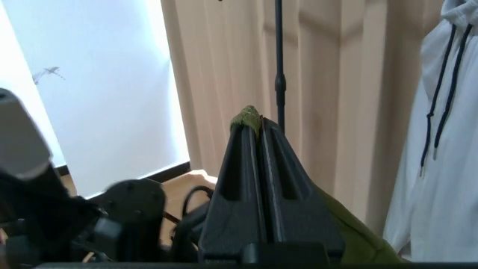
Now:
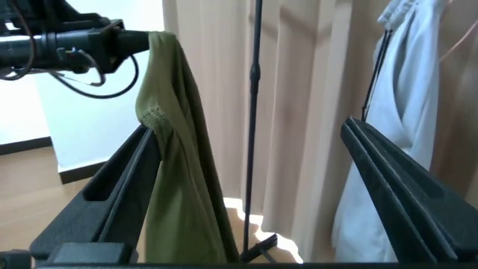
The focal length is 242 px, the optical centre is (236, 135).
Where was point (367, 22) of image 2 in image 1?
[404, 18]
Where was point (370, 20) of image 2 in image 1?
[407, 16]
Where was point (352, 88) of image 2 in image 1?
[392, 91]
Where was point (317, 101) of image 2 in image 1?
[350, 107]
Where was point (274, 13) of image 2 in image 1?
[292, 19]
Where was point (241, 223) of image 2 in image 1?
hidden
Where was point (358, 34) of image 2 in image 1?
[396, 33]
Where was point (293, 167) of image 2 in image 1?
[330, 180]
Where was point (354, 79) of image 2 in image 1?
[394, 81]
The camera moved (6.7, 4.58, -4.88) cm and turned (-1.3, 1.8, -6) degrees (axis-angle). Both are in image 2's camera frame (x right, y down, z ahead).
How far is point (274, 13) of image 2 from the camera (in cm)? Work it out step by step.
Same point in image 1: (292, 19)
Lens distortion: small
Without the rotation = (292, 19) rotated by (1.3, -1.8, 6) degrees = (297, 19)
Disparity in x = 297 - 274 = 23 px
Pixels from centre = 297 - 236 = 61 px
Depth = (focal length * move right - pixels from centre * move ahead) / disparity = (242 * 6.7 - 61 * (-4.88)) / 23 = (1621.4 - (-297.68)) / 23 = 1919.08 / 23 = 83.4 cm
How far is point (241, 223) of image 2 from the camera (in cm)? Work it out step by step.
Same point in image 1: hidden, so can't triangulate
Depth: about 122.4 cm
